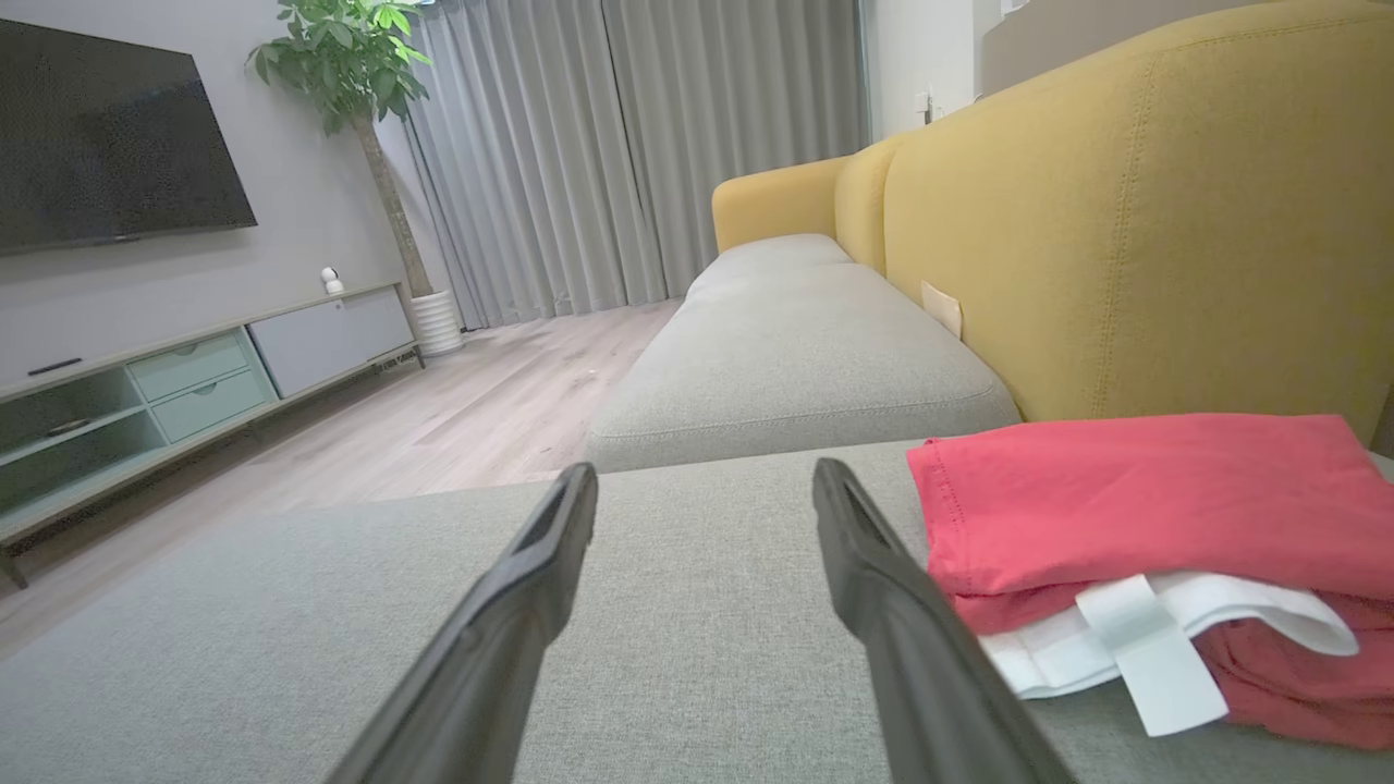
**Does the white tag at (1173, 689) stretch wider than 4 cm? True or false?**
false

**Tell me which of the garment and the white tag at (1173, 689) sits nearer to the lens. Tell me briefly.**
The white tag is in front.

